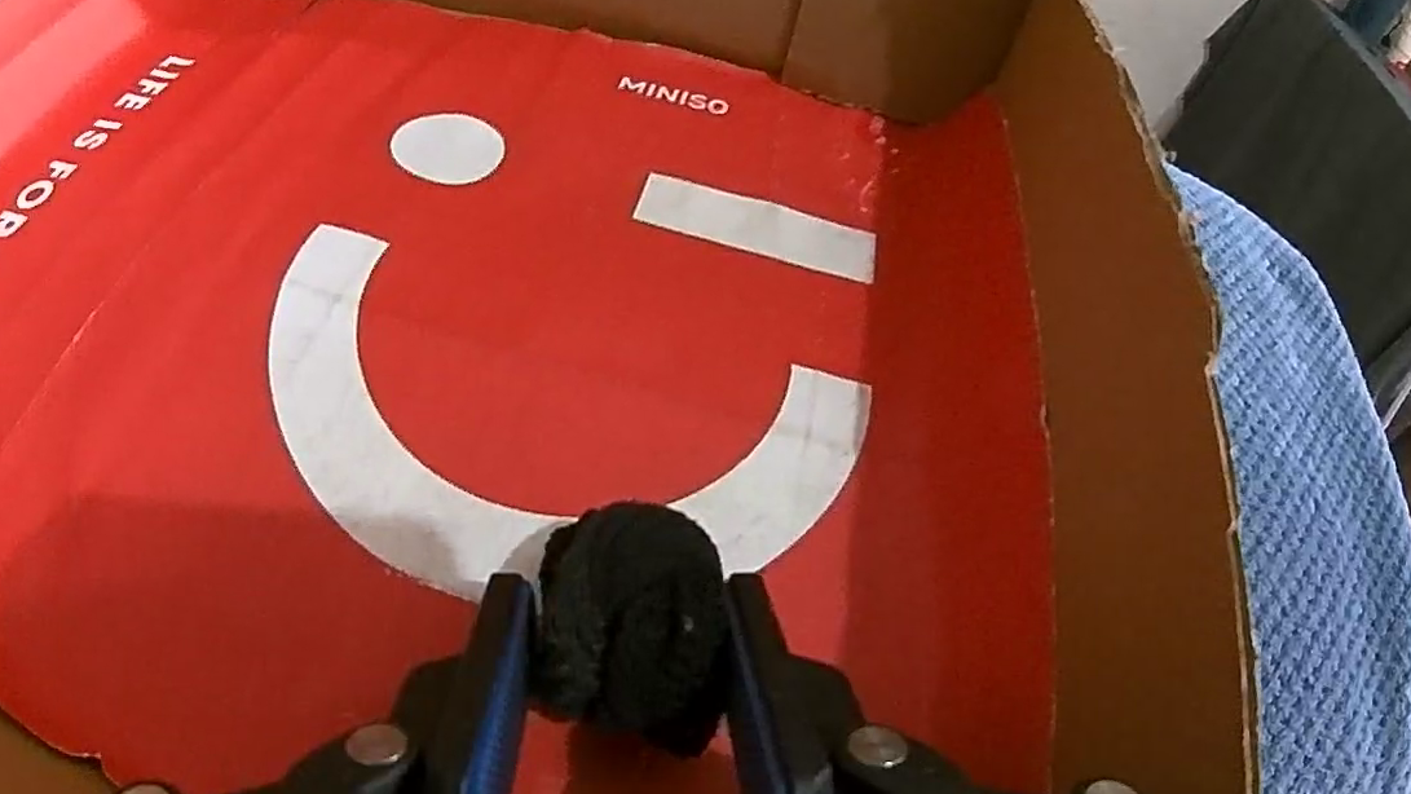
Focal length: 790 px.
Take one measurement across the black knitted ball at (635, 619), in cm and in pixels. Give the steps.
Real size ≈ 3.3 cm
Endpoints: (625, 737), (645, 503)
Apparent size = √((645 - 625)² + (737 - 503)²) = 235 px
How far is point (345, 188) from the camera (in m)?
0.191
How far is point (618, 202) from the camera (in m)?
0.201
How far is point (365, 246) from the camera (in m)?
0.179
